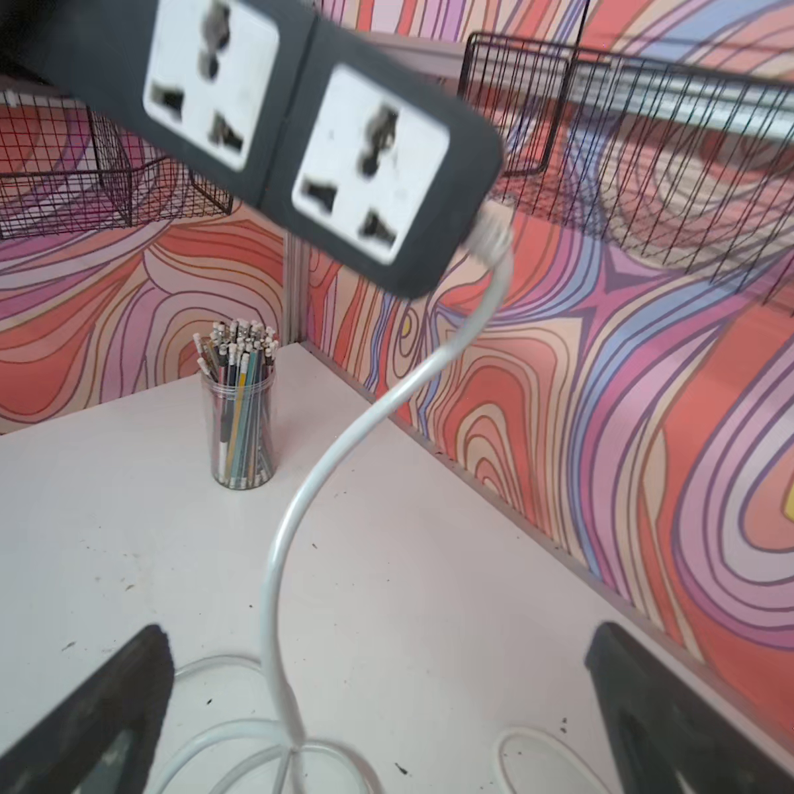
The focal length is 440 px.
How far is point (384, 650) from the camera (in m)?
0.44
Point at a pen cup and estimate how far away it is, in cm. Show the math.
Pixel: (236, 406)
Edges: (207, 430), (272, 429)
Span in the image = sqrt((272 - 207)**2 + (430 - 429)**2) = 65 px
True span ~ 7.5 cm
Depth = focal length * true span / span in the image = 440 * 7.5 / 65 = 50.8 cm
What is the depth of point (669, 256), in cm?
42.3
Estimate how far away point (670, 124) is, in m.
0.39
